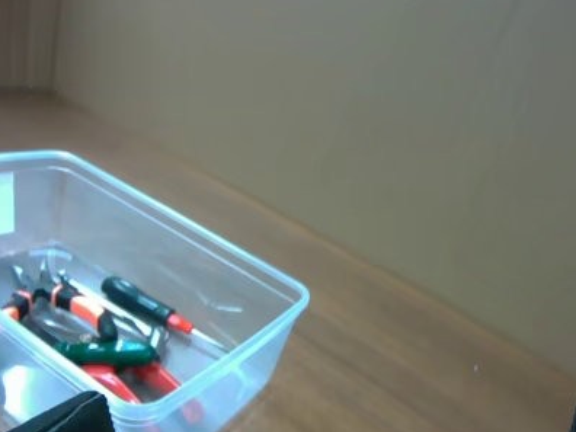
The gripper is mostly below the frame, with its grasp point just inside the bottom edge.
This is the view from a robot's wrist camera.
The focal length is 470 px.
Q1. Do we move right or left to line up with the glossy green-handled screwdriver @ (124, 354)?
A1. left

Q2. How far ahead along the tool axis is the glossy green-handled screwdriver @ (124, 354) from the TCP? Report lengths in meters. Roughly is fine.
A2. 0.22 m

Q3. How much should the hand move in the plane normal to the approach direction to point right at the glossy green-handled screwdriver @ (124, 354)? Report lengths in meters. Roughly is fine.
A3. 0.17 m left, then 0.15 m down

